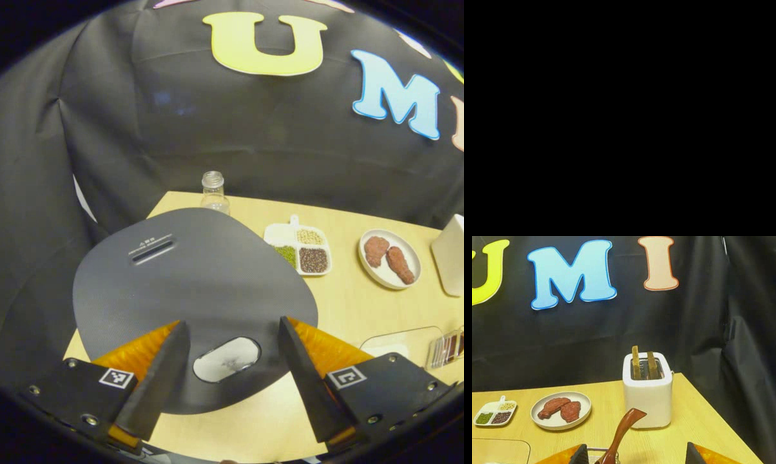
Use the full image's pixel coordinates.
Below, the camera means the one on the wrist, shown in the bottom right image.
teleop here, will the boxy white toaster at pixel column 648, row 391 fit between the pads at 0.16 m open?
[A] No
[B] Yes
B
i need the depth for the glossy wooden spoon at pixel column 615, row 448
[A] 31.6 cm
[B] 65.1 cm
A
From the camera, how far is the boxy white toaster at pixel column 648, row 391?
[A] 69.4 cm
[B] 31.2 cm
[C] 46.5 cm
C
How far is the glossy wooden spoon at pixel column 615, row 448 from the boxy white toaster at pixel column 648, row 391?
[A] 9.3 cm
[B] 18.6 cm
B
